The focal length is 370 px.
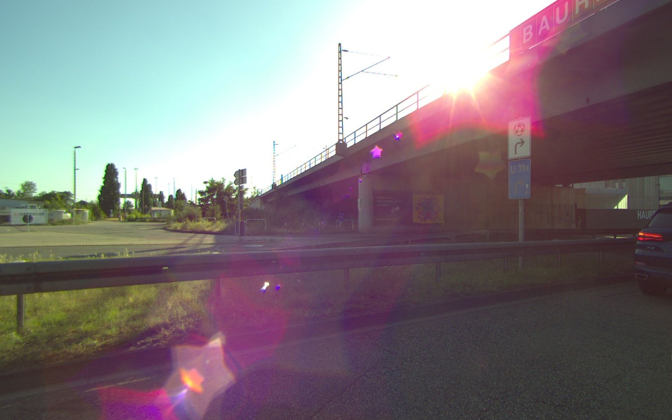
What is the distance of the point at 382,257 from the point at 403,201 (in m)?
26.9

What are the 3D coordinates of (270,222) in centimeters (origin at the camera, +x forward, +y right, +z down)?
(2837, -503, 96)

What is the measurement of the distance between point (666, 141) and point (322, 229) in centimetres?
2133

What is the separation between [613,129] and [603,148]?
224 inches

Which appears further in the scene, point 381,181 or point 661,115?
point 381,181

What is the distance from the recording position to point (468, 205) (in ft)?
116

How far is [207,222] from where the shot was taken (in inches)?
1165

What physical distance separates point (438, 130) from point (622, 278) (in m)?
14.0

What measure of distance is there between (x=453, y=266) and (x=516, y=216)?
112 feet

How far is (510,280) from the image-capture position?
6732 millimetres

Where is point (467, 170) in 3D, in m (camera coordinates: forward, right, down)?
(32.86, 11.69, -3.35)

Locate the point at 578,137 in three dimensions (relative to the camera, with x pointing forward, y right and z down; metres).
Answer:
(17.97, 11.82, -3.41)

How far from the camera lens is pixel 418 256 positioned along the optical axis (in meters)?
6.17

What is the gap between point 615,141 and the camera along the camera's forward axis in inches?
760

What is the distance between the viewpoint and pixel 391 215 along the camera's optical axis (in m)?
31.6

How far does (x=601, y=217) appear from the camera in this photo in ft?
149

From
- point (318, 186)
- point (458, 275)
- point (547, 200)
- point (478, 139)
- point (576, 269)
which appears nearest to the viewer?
point (458, 275)

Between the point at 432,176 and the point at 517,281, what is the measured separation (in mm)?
27961

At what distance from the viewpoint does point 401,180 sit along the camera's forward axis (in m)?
32.2

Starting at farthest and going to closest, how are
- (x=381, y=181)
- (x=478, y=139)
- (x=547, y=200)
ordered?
(x=547, y=200) → (x=381, y=181) → (x=478, y=139)

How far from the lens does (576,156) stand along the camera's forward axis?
948 inches

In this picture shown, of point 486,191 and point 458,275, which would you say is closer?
point 458,275

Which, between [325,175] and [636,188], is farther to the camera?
[636,188]
